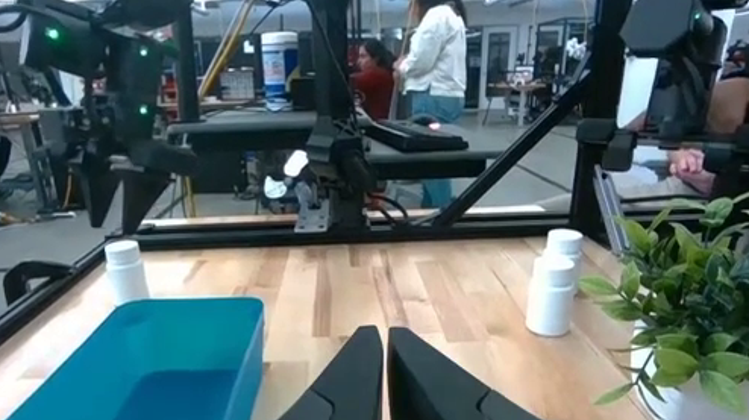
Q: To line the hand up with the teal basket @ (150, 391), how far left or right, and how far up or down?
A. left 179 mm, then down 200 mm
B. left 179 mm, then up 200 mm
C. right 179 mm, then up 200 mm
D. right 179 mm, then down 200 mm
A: A. left 179 mm, then down 200 mm
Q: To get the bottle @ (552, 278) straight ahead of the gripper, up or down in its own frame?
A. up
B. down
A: B. down
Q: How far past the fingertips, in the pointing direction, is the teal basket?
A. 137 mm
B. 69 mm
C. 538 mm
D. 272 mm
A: D. 272 mm
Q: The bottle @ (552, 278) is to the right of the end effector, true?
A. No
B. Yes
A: B. Yes
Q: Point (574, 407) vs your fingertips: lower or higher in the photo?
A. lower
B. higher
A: A. lower
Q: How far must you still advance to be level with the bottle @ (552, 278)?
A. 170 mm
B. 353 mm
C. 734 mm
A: B. 353 mm
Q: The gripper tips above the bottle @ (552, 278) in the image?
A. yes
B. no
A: B. no
